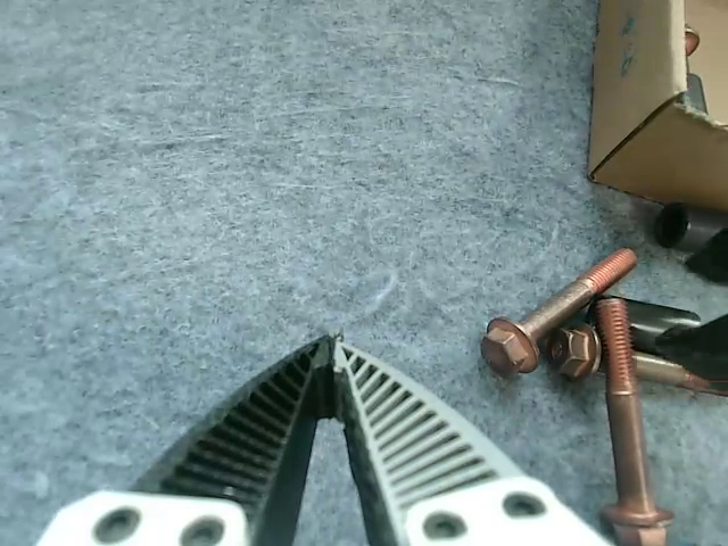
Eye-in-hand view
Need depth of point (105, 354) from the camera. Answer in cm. 15.9 centimeters.
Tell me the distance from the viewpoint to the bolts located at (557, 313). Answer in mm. 177 millimeters.
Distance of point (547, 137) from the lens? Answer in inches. 8.7 inches.
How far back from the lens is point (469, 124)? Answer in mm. 216 millimeters.
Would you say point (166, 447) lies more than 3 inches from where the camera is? Yep.
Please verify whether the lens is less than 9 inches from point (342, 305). Yep.
